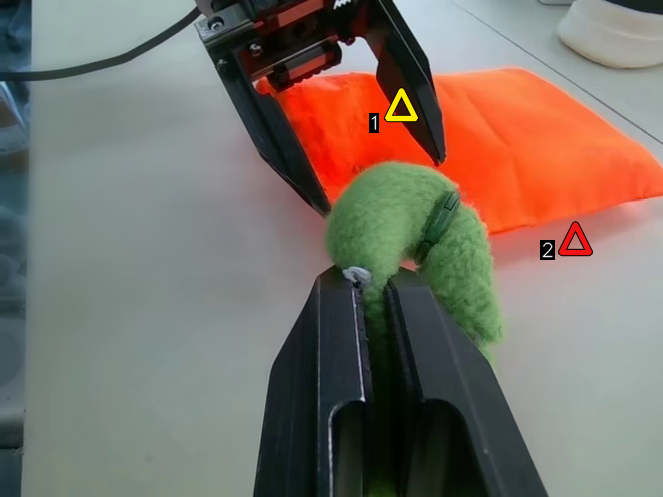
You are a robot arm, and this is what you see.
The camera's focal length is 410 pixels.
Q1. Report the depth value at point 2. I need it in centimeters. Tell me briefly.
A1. The camera is separated from point 2 by 21.5 cm.

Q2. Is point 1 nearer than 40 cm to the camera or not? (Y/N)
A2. Y

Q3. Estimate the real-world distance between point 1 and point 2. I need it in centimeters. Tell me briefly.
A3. In the real scene, point 1 and point 2 are separated by 11.9 cm, point to point.

